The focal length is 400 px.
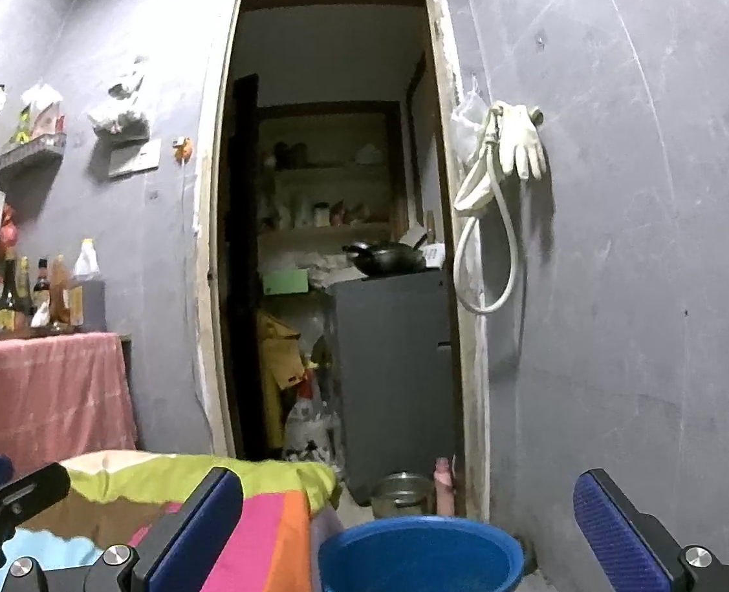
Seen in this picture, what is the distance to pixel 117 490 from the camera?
1.547 ft

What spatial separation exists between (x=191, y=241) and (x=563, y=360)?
0.969 metres

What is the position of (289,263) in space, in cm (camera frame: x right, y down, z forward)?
(-43.3, -19.4, 227.4)

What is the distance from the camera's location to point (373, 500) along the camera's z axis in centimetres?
114.7

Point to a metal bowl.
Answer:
(400, 494)

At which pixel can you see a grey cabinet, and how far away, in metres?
(393, 371), 1.385 metres

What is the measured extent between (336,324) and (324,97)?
1.633 m

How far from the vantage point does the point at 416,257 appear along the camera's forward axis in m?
1.659

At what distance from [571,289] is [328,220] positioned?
1749 millimetres

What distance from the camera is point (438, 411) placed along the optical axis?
1.392 metres

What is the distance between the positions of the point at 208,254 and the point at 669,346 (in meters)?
1.039

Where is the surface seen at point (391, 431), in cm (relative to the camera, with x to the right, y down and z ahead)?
(9.4, 48.4, 136.5)

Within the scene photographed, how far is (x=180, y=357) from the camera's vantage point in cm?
96.6

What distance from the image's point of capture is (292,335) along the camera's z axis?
77.49 inches

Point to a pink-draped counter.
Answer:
(5, 397)

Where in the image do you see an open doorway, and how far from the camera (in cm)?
(335, 235), 232.5 cm

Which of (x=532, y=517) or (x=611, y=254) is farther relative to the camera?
(x=532, y=517)

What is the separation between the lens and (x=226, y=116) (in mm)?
1119

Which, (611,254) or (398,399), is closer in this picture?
(611,254)

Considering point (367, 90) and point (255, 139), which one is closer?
point (255, 139)

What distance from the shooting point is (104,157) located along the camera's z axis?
0.966m
